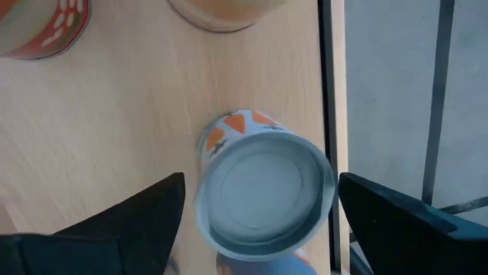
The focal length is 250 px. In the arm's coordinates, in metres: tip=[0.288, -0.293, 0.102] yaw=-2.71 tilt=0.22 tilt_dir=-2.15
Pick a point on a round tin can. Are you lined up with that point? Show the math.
Round tin can: at (263, 191)
Where the gripper would land: (259, 171)
Offset right in the image ≈ 0.003 m
Offset up in the image ≈ -0.010 m
Image right, in the arm's axes = (cos(yaw), sin(yaw)) = (cos(-2.71), sin(-2.71)) = (-0.908, -0.418)
Image up, in the arm's axes = (-sin(yaw), cos(yaw)) = (0.418, -0.908)
Move = offset right × image right + offset up × image up = 0.003 × (-0.908, -0.418) + (-0.010) × (0.418, -0.908) = (-0.007, 0.008) m
Goal = tip + move = (0.288, -0.293) + (-0.007, 0.008) = (0.281, -0.285) m
Distance to move = √((-0.007)² + 0.008²) = 0.011 m
Lined up (within 0.02 m)? 0.011 < 0.02, so yes
